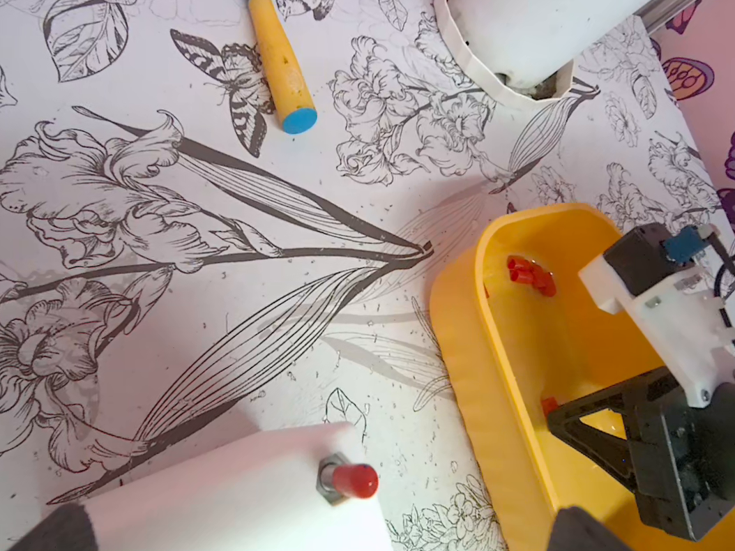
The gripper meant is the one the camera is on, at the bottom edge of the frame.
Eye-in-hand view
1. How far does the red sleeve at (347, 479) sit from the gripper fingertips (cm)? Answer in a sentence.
It measures 4.9 centimeters.
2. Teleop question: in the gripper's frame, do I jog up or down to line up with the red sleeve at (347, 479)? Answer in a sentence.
Move down.
